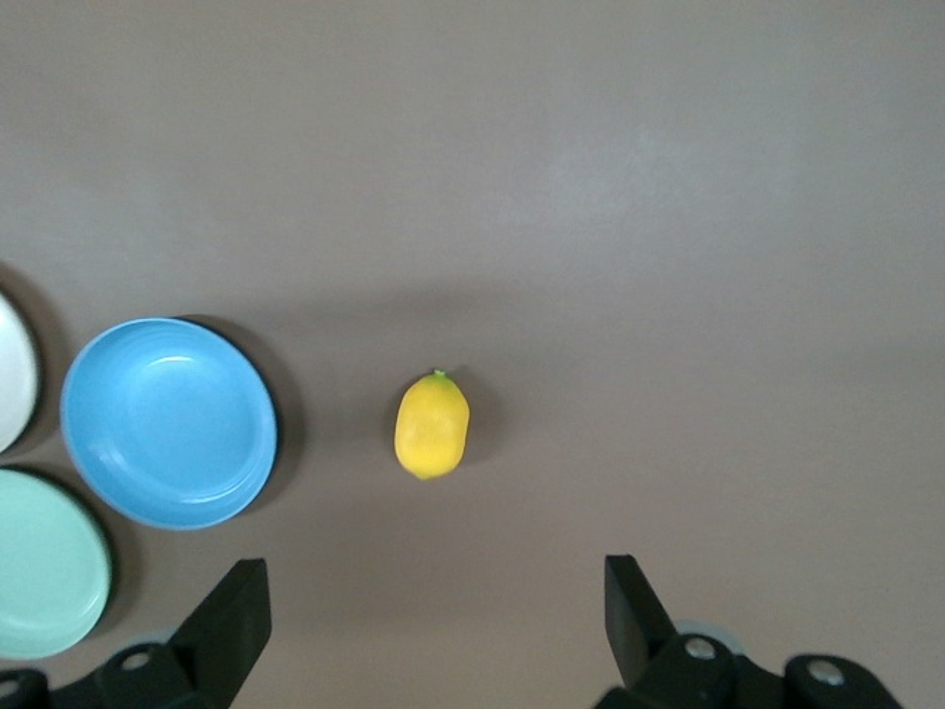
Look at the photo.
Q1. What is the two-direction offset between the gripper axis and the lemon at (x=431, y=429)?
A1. Left by 22 millimeters / down by 33 millimeters.

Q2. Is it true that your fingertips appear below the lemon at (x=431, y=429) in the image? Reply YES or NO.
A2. YES.

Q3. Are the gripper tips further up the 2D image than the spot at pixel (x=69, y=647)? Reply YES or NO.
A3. YES.

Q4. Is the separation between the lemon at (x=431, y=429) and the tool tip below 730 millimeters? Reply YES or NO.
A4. YES.

